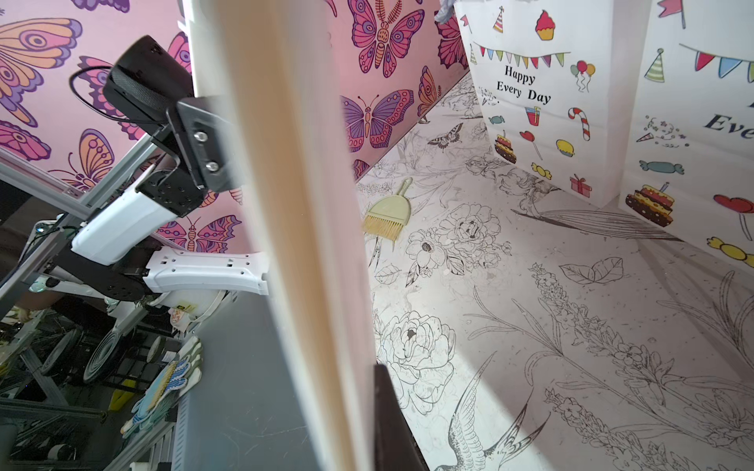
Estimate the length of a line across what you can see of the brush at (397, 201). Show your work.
Physical span ~ 14.6 cm
Endpoints: (374, 235), (411, 182)
Apparent span = sqrt((411 - 374)**2 + (235 - 182)**2) = 65 px
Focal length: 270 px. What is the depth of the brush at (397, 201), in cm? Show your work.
Distance from the camera = focal length * physical span / apparent span = 270 * 14.6 / 65 = 60.6 cm
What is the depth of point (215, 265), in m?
0.46
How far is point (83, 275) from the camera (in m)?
0.39
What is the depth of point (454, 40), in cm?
76.6
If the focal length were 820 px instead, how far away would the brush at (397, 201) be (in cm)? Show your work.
Distance from the camera = focal length * physical span / apparent span = 820 * 14.6 / 65 = 184.2 cm
